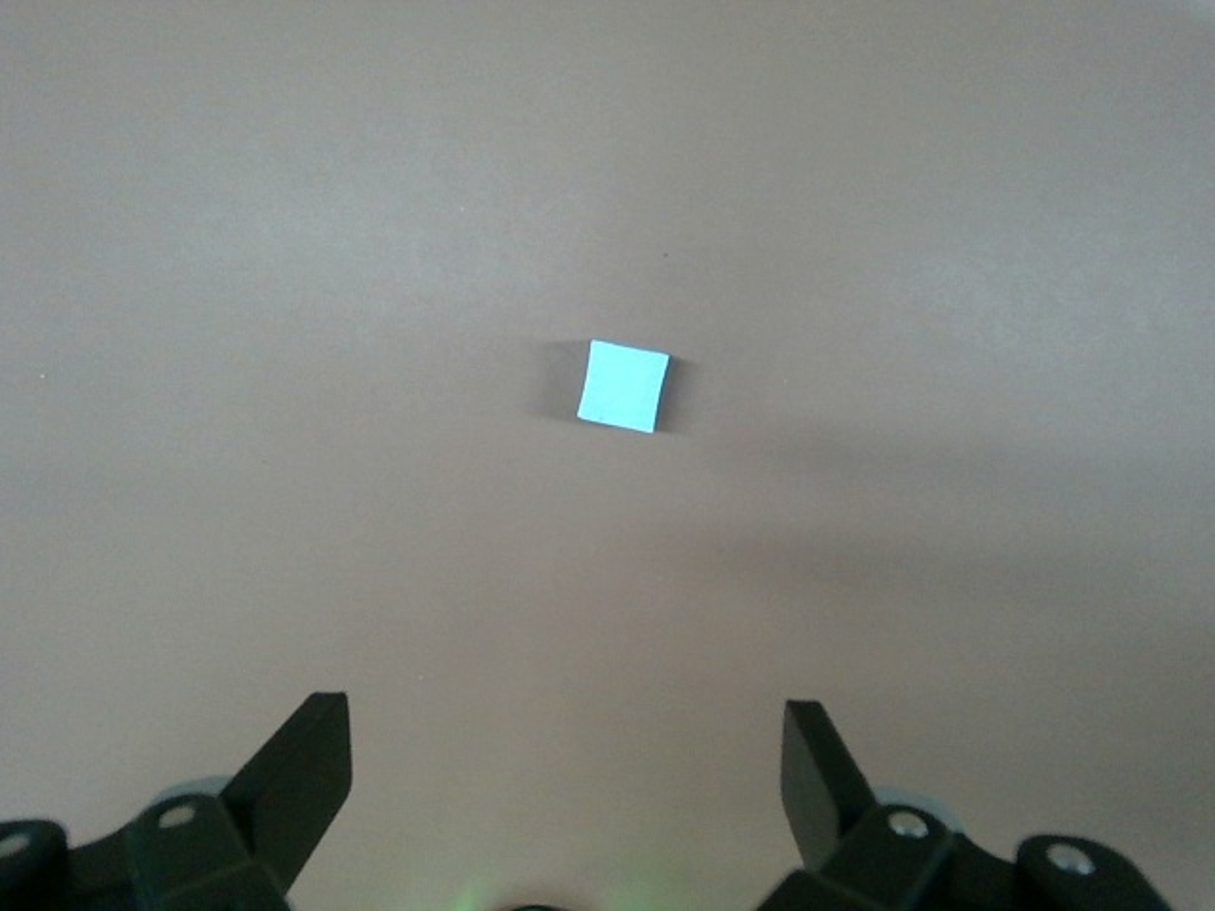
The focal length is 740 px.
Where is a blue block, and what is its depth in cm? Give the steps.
Pixel: (621, 390)
Opposite edges: (615, 426), (631, 348)
Span in pixels = sqrt((631 - 615)^2 + (426 - 348)^2) = 80 px
True span ≈ 5.9 cm
Depth = focal length * true span / span in pixels = 740 * 5.9 / 80 = 54.6 cm
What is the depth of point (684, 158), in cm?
58.1
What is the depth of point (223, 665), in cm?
66.1
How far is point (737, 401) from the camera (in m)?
0.612
